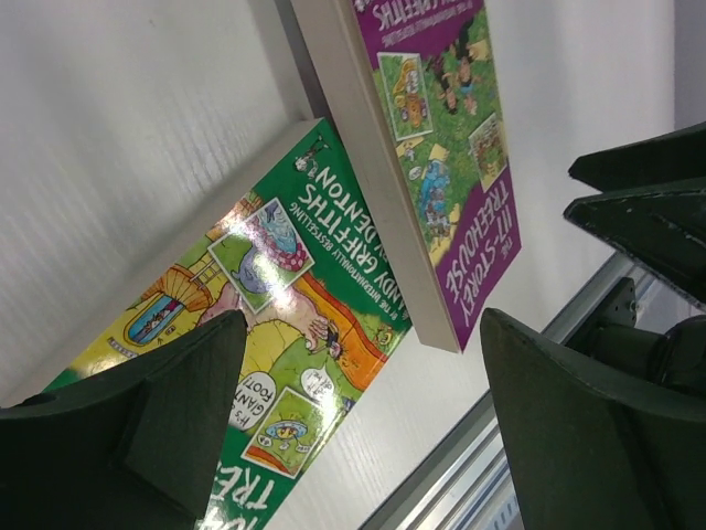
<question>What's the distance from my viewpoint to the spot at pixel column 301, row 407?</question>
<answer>22.0 cm.</answer>
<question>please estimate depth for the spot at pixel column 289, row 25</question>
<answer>20.6 cm.</answer>
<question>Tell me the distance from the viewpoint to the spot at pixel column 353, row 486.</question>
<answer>28.3 cm.</answer>
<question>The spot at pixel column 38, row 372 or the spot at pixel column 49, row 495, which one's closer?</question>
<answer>The spot at pixel column 49, row 495.</answer>
